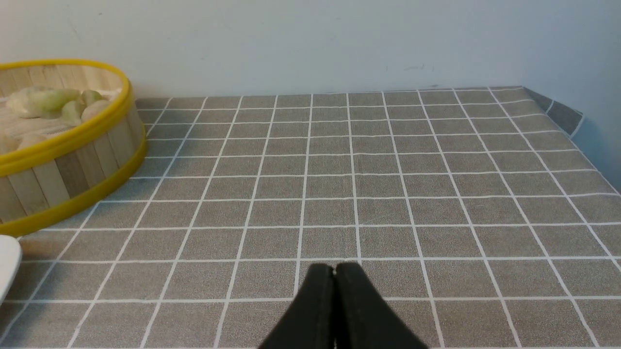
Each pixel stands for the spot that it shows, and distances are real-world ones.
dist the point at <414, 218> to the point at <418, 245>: 33 millimetres
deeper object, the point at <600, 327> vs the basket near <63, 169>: The basket near <63, 169>
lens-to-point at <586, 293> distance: 302 millimetres
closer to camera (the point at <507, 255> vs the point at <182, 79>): The point at <507, 255>
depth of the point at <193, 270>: 334 millimetres
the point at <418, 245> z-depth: 347 millimetres
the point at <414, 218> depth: 374 millimetres
